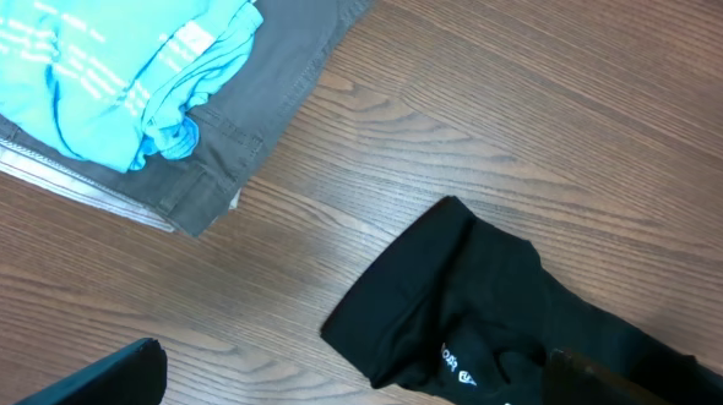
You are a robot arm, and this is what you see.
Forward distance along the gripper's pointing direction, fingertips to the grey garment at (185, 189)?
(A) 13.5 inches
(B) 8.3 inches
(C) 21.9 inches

B

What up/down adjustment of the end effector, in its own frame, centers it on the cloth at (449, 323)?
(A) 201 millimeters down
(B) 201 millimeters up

A

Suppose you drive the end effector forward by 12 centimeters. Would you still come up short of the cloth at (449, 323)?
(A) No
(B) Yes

B

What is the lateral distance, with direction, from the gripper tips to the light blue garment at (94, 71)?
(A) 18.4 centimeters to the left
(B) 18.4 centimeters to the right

A

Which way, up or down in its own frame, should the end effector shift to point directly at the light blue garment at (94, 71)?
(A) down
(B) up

B

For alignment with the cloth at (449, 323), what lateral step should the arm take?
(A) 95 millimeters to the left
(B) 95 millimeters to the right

B

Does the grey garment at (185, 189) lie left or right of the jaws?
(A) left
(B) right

A

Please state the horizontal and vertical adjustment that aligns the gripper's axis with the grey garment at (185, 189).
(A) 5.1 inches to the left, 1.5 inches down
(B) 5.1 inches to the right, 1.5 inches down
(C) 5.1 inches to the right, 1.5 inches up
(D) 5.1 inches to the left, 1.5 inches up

A

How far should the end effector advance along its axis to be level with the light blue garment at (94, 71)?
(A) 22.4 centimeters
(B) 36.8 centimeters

A

